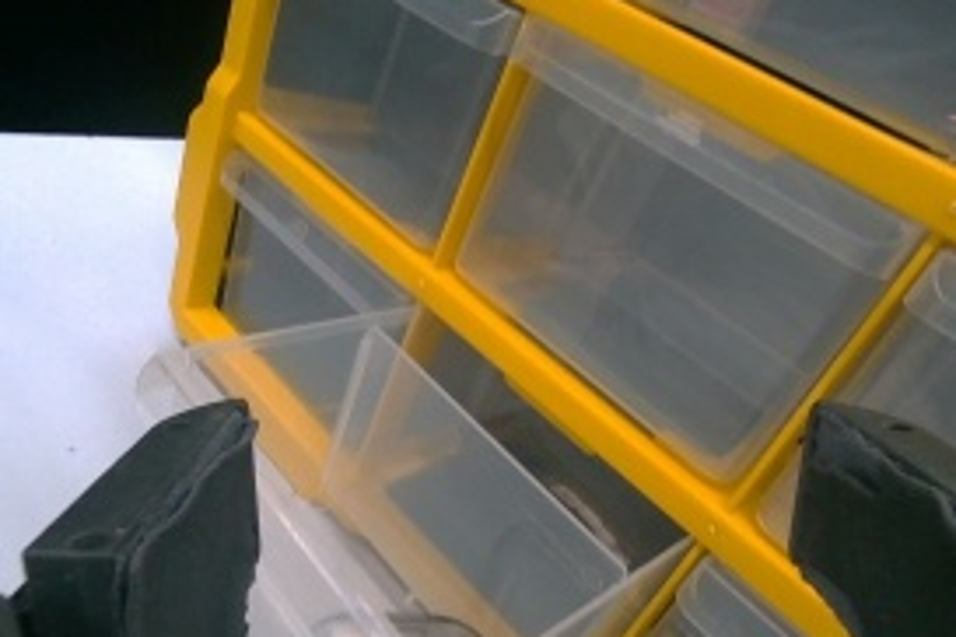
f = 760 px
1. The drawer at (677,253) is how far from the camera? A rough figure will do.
About 20 centimetres
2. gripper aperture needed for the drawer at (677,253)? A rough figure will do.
About 8 centimetres
